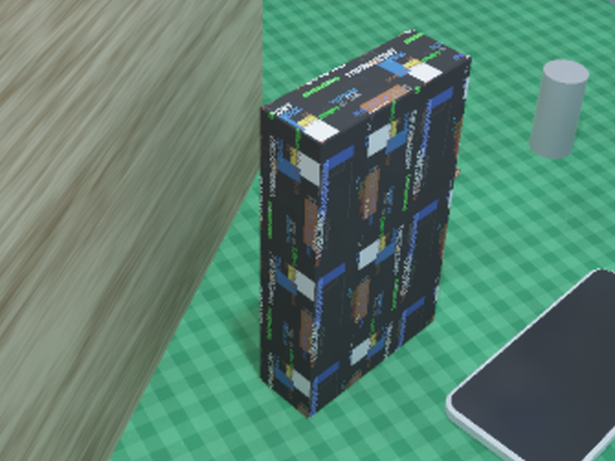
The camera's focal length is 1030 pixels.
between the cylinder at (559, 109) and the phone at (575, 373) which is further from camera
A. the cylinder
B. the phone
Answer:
A
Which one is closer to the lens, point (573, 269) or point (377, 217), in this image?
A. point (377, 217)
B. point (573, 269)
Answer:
A
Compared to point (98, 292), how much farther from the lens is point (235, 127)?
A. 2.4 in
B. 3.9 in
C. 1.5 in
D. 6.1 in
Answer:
D
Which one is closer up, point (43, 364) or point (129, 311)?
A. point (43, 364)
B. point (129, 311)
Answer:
A
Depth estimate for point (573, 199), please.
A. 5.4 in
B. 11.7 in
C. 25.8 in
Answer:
C
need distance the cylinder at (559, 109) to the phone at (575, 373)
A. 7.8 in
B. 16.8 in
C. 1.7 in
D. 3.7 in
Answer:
A
